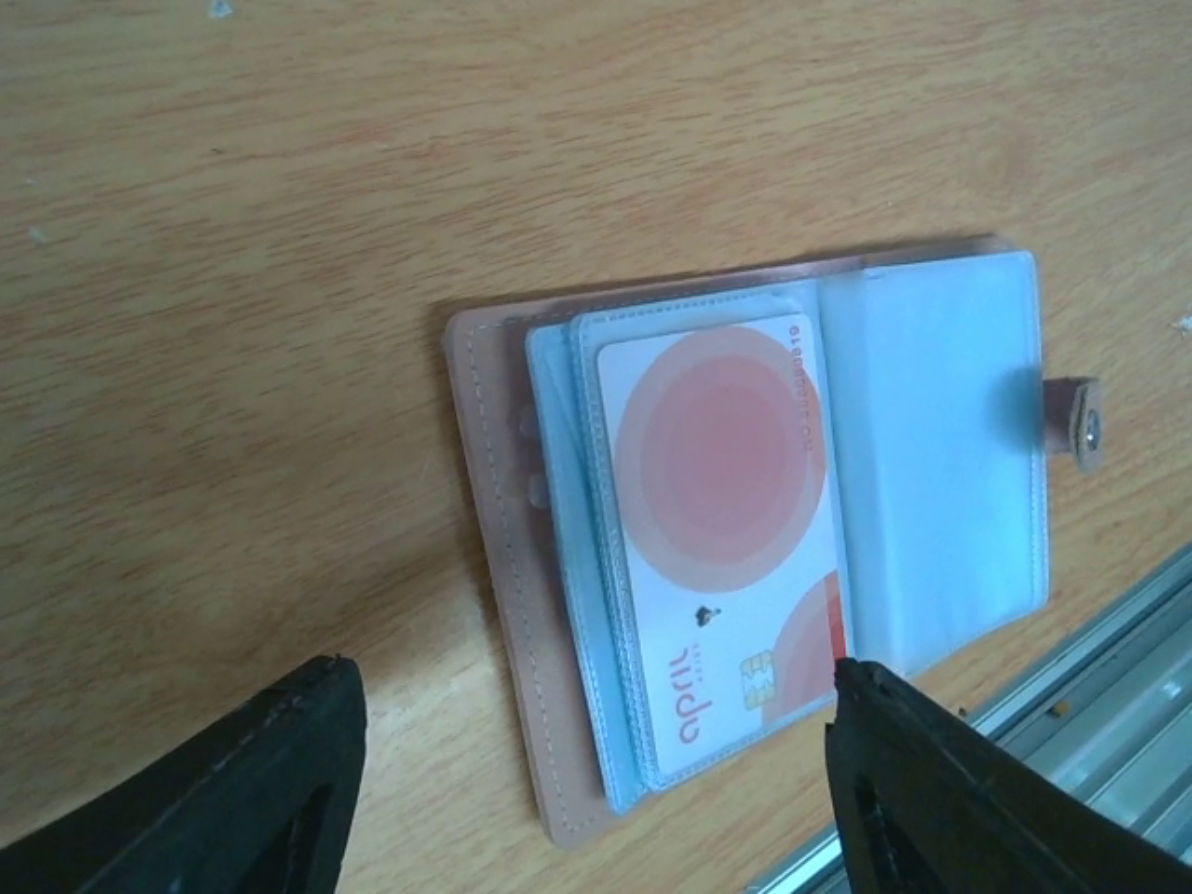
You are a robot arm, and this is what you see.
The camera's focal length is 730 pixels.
**What's the span of the white credit card along its longest direction? Use a full sentence.**
Judging from the image, the white credit card is about 85 millimetres long.

**What distance is the white credit card from the camera at? Use a full sentence.**
From the lens, the white credit card is about 144 millimetres away.

